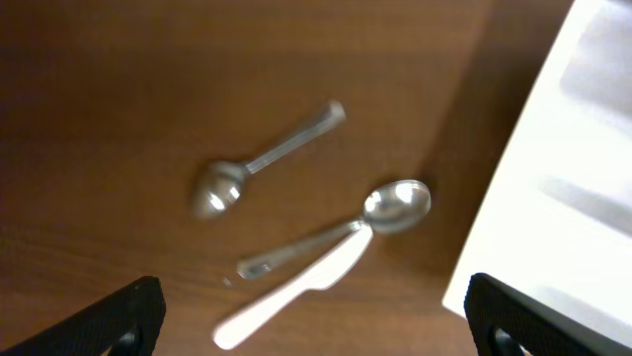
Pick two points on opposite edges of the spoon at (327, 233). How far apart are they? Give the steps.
Physical span ≈ 20.1 cm
Opposite edges: (237, 270), (428, 194)
Apparent span = √((428 - 237)² + (270 - 194)²) = 206 px
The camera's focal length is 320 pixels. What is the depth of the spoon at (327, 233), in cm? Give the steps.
Distance from the camera = focal length × physical span / apparent span = 320 × 20.1 / 206 = 31.2 cm
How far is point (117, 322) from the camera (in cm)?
7.4
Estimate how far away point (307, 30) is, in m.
0.371
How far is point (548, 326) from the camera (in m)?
0.063
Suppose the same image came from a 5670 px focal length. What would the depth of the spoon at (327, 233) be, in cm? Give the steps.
Distance from the camera = focal length × physical span / apparent span = 5670 × 20.1 / 206 = 553.2 cm
